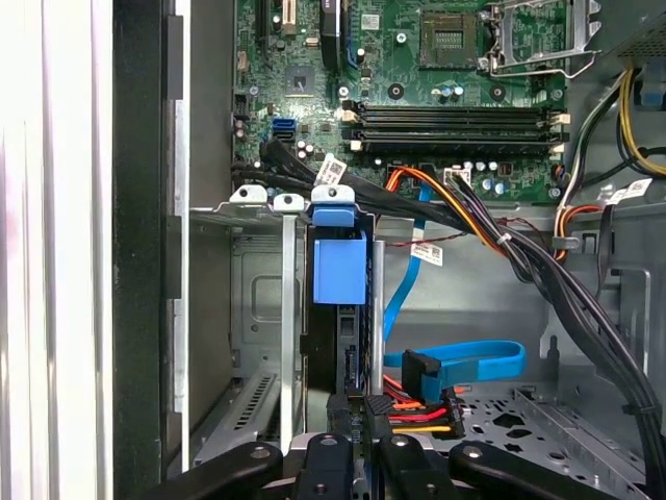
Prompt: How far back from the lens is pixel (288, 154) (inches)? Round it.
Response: The camera is 10 inches from pixel (288, 154).

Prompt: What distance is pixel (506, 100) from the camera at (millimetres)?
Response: The camera is 305 millimetres from pixel (506, 100).

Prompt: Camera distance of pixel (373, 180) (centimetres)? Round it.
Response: Close to 30 centimetres.

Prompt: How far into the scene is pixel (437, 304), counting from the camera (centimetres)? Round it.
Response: Estimated at 33 centimetres.

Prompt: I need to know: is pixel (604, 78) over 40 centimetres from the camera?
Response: no

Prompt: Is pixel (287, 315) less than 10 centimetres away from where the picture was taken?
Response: no

